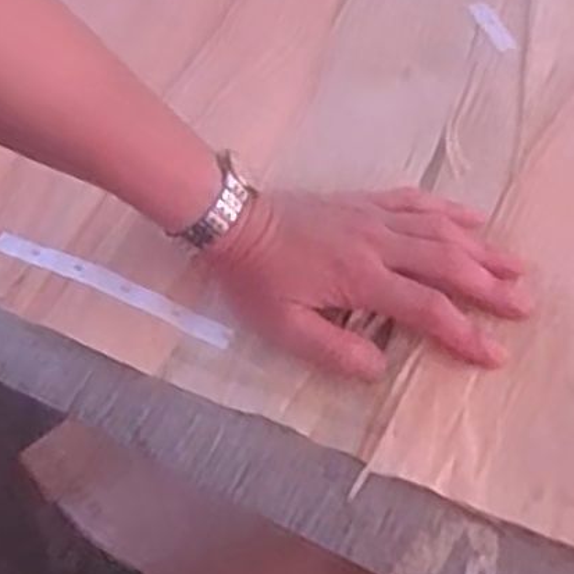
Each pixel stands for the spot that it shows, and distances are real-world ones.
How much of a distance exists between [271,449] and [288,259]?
0.323 ft

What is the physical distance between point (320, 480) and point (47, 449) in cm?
33.7

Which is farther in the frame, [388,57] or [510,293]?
[388,57]

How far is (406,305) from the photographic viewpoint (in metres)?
0.504

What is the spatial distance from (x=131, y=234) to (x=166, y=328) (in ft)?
0.219

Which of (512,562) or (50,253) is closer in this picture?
(512,562)

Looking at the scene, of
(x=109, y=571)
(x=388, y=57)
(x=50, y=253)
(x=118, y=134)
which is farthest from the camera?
(x=109, y=571)

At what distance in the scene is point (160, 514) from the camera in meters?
0.743

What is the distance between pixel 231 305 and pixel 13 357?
4.89 inches

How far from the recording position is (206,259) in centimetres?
53.4

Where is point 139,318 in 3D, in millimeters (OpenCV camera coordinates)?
(-81, 18, 541)

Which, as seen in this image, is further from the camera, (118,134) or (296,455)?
(296,455)

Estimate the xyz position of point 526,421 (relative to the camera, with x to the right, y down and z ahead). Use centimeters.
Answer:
(11.9, 6.7, 49.3)

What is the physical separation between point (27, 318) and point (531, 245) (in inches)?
11.19

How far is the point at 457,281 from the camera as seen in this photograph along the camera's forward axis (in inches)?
20.24

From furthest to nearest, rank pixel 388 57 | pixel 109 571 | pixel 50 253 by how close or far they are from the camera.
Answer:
pixel 109 571 → pixel 388 57 → pixel 50 253

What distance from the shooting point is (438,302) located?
502mm

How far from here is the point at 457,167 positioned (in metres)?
0.576

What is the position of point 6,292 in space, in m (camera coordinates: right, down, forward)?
(-0.162, 0.003, 0.561)

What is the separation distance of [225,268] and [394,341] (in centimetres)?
9.8

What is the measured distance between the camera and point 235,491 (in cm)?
50.2

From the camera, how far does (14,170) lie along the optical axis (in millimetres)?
607

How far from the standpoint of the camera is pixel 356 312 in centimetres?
52.7
